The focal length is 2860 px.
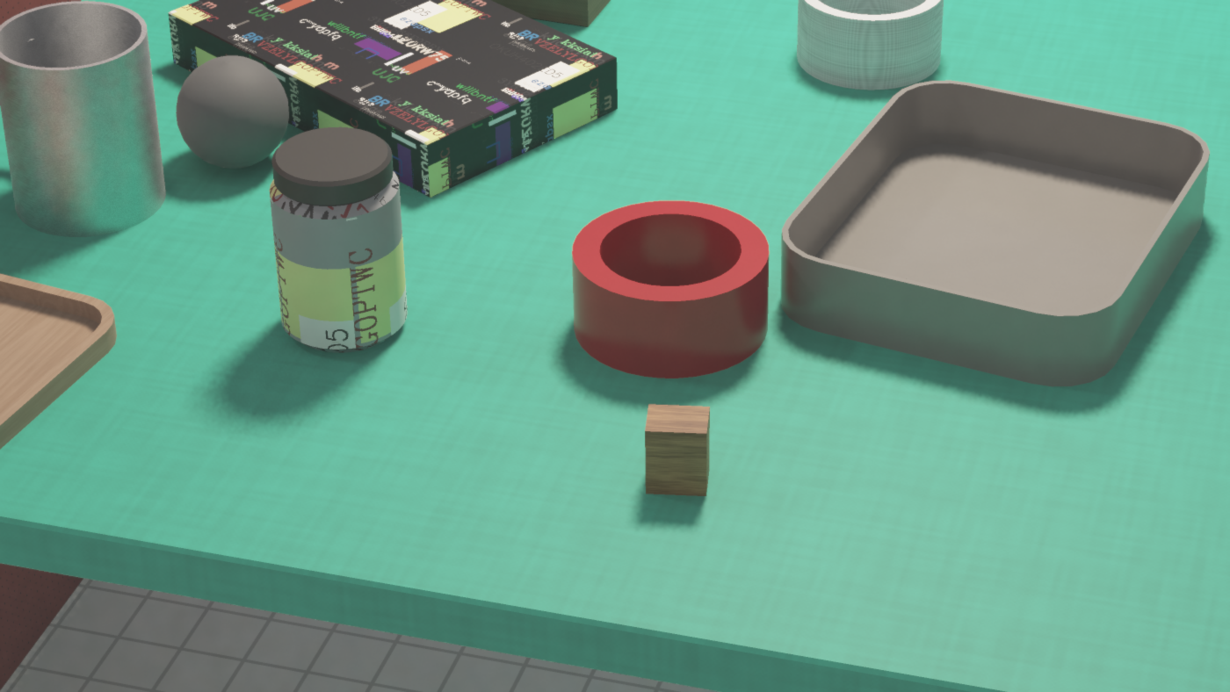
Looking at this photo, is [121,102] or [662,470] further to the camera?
[121,102]

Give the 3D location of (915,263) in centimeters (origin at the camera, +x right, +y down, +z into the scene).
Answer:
(16.8, -4.6, 160.2)

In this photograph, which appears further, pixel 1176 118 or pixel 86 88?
pixel 1176 118

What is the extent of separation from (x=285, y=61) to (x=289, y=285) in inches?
10.57

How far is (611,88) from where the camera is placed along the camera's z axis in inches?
69.11

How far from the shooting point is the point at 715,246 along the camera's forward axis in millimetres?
1564

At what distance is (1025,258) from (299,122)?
17.94 inches

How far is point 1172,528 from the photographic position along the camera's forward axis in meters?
1.40

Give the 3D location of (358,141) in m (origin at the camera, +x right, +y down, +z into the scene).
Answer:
(-0.136, -0.108, 1.516)

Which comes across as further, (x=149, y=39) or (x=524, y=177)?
(x=149, y=39)

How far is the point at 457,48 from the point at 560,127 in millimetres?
85

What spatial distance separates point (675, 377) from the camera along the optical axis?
151.3 centimetres

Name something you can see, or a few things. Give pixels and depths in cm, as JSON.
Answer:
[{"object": "tray", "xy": [995, 232], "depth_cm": 163.0}, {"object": "jar", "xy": [338, 239], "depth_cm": 149.4}]

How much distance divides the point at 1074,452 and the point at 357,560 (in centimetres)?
36.7

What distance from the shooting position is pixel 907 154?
1709 millimetres

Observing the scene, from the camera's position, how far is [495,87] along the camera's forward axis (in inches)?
67.57

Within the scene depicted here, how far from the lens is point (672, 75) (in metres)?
1.80

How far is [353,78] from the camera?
172.9 cm
